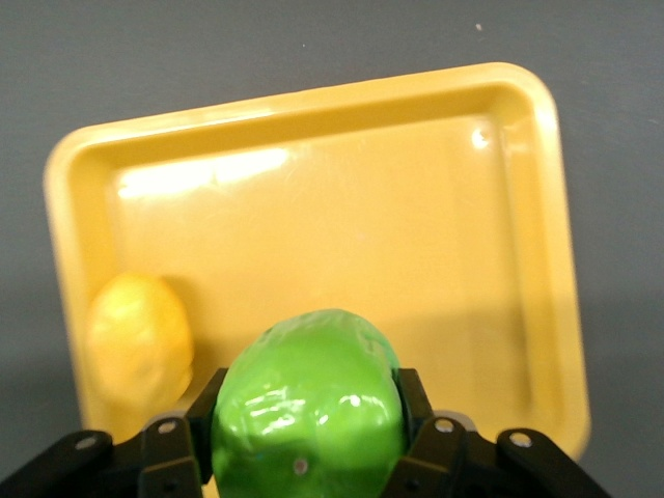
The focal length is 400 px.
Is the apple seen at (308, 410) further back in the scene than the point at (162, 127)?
no

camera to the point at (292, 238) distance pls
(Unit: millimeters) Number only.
281

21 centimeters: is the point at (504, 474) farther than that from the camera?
no

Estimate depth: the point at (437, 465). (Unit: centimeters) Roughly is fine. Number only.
9

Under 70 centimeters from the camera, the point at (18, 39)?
yes

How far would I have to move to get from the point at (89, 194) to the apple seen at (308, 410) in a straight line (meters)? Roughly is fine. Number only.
0.24

